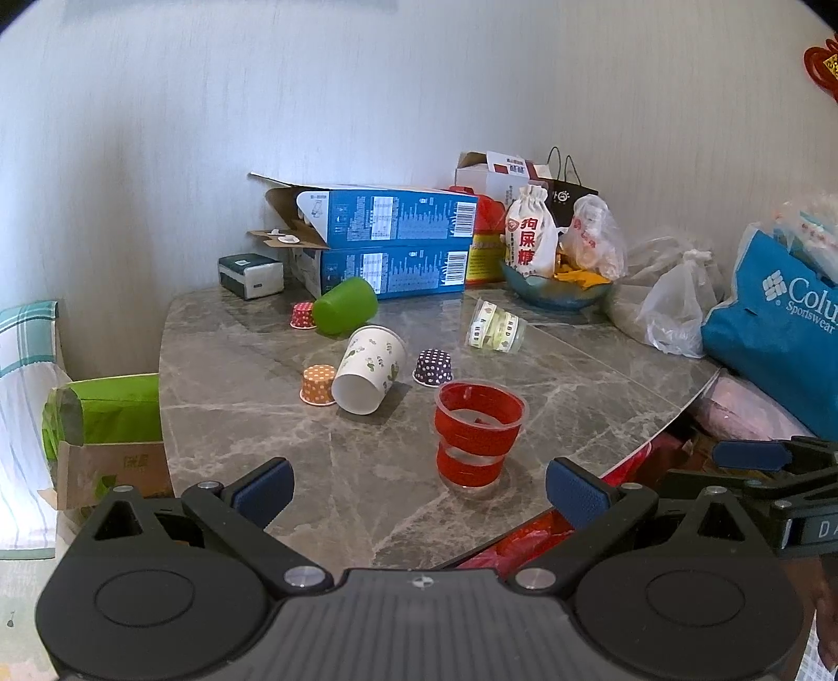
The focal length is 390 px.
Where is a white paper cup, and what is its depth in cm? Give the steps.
Position in the image: (373, 360)
Endpoints: (353, 413), (387, 328)
Size in pixels = sqrt((387 - 353)**2 + (413 - 328)**2) = 92 px
Real size ~ 9.7 cm
Depth = focal length * real size / size in pixels = 390 * 9.7 / 92 = 41.1 cm
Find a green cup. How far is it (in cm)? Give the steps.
Position in the image: (350, 304)
Endpoints: (317, 327), (373, 289)
Size in pixels = sqrt((373 - 317)**2 + (327 - 289)**2) = 68 px
Real size ~ 9.9 cm
Depth = focal length * real size / size in pixels = 390 * 9.9 / 68 = 56.8 cm
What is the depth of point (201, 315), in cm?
59.5
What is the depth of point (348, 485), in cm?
30.7
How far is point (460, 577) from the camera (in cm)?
6.1
